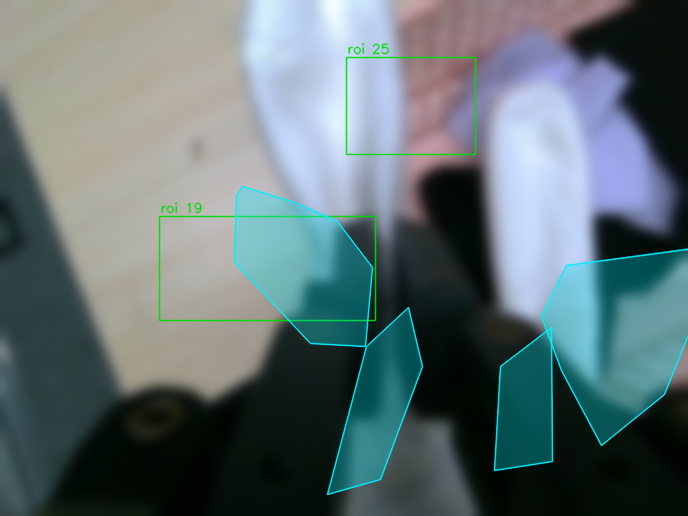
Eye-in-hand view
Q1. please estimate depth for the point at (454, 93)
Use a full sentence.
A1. The camera is separated from the point at (454, 93) by 0.286 m.

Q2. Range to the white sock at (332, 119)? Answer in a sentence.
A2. The distance from the camera to the white sock at (332, 119) comes out to 0.134 m.

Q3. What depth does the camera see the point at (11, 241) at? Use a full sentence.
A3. The distance between the lens and the point at (11, 241) is 1.026 m.

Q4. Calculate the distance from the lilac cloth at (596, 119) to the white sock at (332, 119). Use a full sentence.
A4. The direct distance between the lilac cloth at (596, 119) and the white sock at (332, 119) works out to 0.194 m.

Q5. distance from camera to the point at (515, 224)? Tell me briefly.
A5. The depth of the point at (515, 224) is 0.239 m.

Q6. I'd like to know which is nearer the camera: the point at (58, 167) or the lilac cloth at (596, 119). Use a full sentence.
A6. Of the lilac cloth at (596, 119) and the point at (58, 167), the one nearer the lens is the lilac cloth at (596, 119).

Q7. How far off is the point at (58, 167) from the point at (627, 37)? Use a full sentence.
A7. The distance from the point at (627, 37) to the point at (58, 167) is 0.370 m.

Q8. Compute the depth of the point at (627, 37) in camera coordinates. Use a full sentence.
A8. The point at (627, 37) lies at roughly 0.263 m from the camera.

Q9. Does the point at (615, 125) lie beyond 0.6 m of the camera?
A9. no

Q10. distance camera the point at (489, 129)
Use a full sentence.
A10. Measured from the camera, the point at (489, 129) is 0.246 m away.

